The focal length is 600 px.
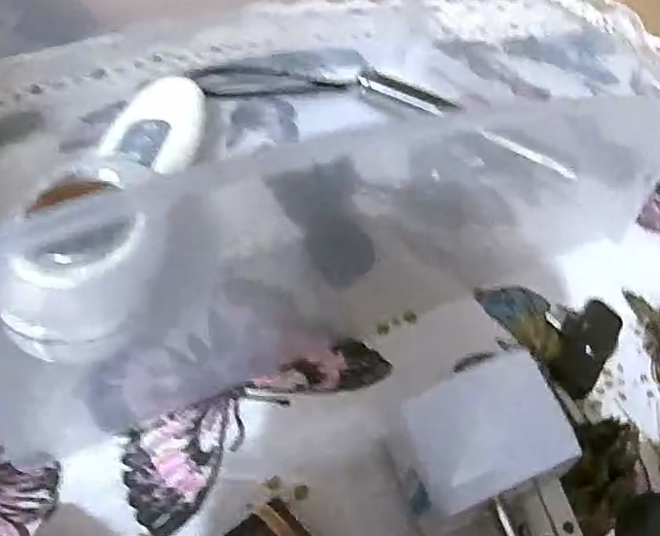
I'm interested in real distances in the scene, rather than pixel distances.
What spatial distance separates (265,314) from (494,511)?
0.247 ft

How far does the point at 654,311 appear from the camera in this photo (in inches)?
8.45

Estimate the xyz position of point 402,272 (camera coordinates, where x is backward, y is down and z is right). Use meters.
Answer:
(-0.160, 0.001, 0.019)

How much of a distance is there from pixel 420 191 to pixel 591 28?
0.15 m

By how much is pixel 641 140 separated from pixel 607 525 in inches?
4.98

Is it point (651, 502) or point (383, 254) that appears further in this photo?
point (383, 254)

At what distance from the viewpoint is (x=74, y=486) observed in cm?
12.3

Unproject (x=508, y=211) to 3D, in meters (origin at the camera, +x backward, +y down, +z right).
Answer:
(-0.170, -0.018, 0.052)

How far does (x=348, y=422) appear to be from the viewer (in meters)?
0.15

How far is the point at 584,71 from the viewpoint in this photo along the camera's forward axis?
23.2 cm

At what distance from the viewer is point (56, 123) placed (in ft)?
0.76

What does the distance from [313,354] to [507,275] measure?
8.1 centimetres

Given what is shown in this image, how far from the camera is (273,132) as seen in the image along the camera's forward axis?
245 millimetres

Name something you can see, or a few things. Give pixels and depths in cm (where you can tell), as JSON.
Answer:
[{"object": "white charger plug", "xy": [483, 441], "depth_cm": 12.1}, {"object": "clear plastic bin", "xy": [293, 178]}]

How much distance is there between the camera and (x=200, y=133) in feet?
0.69

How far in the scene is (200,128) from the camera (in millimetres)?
211

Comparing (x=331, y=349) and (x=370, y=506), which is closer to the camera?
(x=370, y=506)

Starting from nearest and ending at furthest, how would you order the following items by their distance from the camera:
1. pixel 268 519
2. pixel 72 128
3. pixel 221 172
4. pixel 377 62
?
1. pixel 221 172
2. pixel 268 519
3. pixel 72 128
4. pixel 377 62
